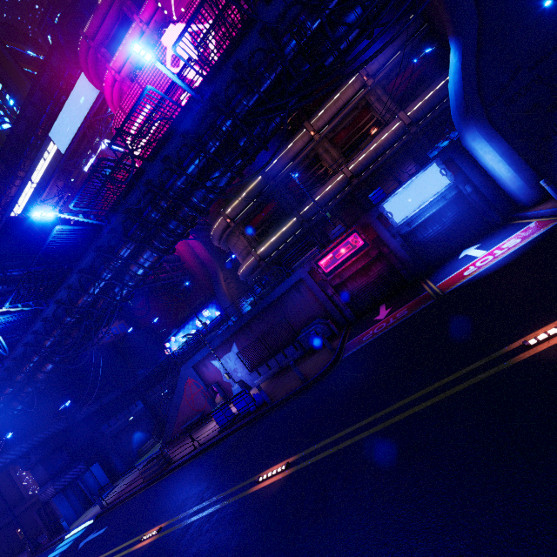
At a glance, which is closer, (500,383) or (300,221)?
(500,383)

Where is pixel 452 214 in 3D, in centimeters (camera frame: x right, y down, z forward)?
(982, -362, 1576)

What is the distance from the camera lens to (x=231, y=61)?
36.2ft

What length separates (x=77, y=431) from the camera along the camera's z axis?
94.7 feet

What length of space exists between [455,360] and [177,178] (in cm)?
1362

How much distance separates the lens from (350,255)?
669 inches

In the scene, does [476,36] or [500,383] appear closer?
[500,383]

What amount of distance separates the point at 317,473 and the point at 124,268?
621 inches

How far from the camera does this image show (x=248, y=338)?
2070 cm

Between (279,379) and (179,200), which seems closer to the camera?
(179,200)

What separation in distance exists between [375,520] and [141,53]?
13.4m

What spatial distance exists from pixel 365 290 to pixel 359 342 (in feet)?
18.4

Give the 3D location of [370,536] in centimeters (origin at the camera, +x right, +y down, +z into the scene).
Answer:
(138, 387, 417)

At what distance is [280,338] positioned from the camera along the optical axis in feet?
65.1

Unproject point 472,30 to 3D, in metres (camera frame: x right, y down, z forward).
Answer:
(8.41, -10.79, 12.09)

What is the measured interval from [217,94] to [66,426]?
32.6 meters

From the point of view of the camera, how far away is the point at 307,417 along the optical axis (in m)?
9.66

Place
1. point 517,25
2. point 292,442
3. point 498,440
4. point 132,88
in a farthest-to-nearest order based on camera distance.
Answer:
point 132,88, point 517,25, point 292,442, point 498,440

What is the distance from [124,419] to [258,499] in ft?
101

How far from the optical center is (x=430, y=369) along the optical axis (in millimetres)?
7012

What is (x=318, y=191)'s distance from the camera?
22469mm

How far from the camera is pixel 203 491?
10289 mm

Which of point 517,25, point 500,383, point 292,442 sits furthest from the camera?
point 517,25
